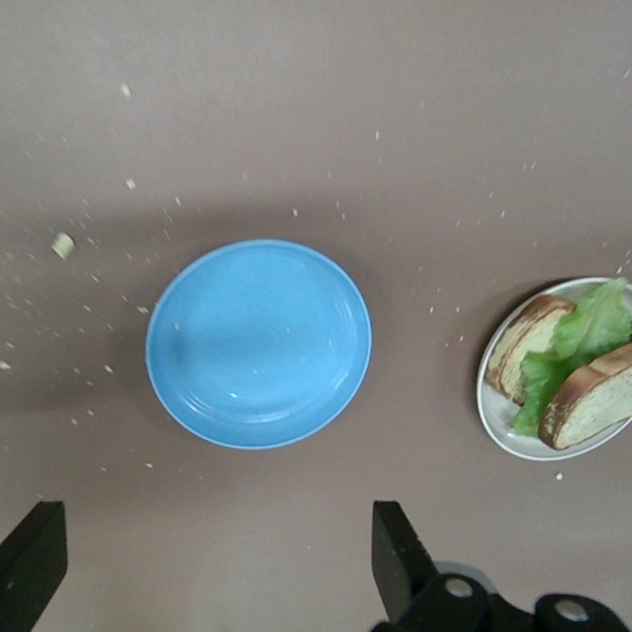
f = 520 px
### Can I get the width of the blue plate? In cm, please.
19.8

